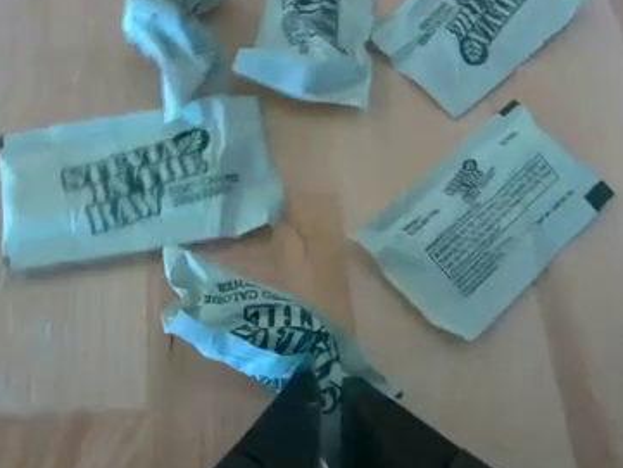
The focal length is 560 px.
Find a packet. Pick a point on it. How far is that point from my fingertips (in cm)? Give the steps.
Where the fingertips would meet: at (331, 402), depth ≈ 11.0 cm
Packet: at (468, 237), depth ≈ 12.7 cm
Ahead = object depth − fingertip depth = 12.7 − 11.0 = 1.7 cm
Right of the fingertips ≈ 3.3 cm
Down from the fingertips ≈ -3.4 cm
Distance = √(ahead² + right² + down²) = √(1.7² + 3.3² + (-3.4)²) = 5.0 cm
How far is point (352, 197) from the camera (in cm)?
12.9
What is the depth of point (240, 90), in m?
0.135
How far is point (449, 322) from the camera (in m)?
0.120
